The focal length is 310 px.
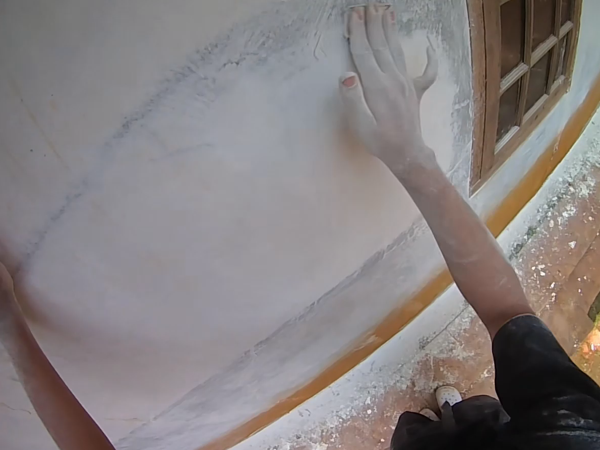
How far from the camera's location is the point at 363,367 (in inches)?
55.90

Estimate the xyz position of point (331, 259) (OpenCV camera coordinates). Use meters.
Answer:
(0.055, 0.061, 0.544)

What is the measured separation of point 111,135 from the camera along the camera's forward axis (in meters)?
0.220

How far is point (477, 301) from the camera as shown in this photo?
13.18 inches

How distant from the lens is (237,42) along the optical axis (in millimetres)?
228

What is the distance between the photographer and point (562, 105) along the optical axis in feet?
2.683

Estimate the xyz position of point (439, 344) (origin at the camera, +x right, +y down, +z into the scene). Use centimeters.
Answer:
(67.3, 57.4, 132.3)

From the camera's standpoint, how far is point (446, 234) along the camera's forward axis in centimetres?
33.6

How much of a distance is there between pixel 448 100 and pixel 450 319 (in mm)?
1229

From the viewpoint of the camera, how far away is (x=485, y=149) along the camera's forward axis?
0.646m

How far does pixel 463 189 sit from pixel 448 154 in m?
0.205

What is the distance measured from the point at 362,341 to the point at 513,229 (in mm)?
1025

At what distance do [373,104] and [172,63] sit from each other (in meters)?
0.195

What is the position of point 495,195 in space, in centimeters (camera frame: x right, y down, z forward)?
(66.5, -10.7, 91.0)

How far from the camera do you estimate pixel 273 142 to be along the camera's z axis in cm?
32.0

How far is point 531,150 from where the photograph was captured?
34.18 inches

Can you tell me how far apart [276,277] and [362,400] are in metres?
1.230
